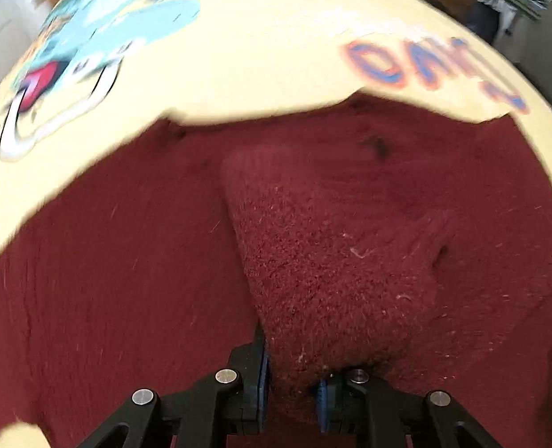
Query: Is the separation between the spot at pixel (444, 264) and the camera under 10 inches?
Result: yep
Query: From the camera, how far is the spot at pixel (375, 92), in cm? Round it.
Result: Estimated at 21 centimeters.
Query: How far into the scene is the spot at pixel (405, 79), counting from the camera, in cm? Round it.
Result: Its depth is about 22 centimeters.
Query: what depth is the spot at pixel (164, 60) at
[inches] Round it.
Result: 10 inches from the camera.
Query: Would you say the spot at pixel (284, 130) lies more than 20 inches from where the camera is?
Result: nope
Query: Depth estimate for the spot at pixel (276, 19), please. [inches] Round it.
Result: Somewhere near 11 inches.
